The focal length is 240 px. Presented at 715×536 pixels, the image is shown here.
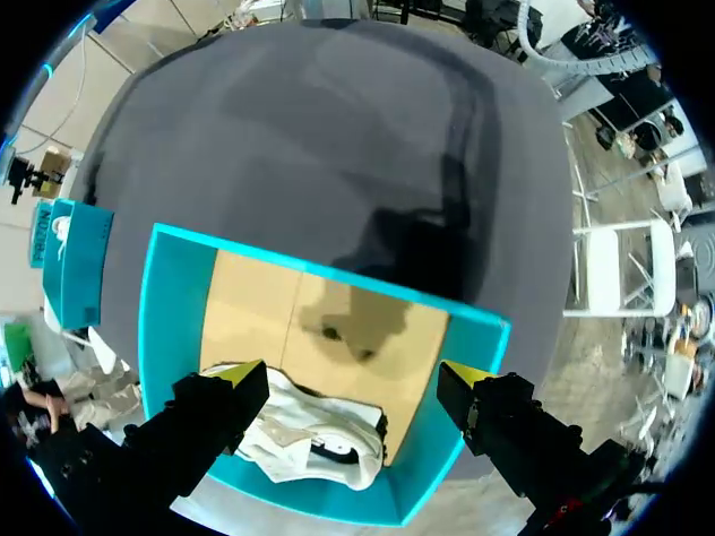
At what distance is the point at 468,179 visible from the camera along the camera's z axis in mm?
324

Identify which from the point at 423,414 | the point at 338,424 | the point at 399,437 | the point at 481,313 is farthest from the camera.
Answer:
the point at 399,437

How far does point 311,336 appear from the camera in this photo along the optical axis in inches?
12.40

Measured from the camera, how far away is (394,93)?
1.107ft

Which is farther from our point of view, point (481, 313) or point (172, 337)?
point (172, 337)

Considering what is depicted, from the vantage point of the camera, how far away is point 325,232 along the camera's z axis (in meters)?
0.325

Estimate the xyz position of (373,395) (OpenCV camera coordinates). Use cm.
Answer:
(2.4, 18.1, 30.7)

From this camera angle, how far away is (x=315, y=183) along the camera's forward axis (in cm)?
33.0

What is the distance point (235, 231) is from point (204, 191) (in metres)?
0.110

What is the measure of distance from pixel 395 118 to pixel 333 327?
340 mm

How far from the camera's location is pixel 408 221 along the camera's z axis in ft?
1.059

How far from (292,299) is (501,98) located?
552mm

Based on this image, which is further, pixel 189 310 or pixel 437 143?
pixel 437 143

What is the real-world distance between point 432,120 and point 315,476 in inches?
21.80

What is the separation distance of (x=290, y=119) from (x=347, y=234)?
23.2 centimetres

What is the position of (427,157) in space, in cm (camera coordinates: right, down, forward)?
(10.6, -16.9, 32.8)

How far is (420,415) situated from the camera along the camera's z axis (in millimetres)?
287

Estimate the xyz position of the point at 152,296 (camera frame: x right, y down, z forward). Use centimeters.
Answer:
(-23.5, 3.2, 19.8)

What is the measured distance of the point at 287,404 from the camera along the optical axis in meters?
0.255

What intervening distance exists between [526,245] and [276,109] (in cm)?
48.6

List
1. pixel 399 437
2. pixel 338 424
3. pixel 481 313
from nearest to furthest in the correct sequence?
pixel 481 313 → pixel 338 424 → pixel 399 437

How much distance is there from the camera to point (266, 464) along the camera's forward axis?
0.192m
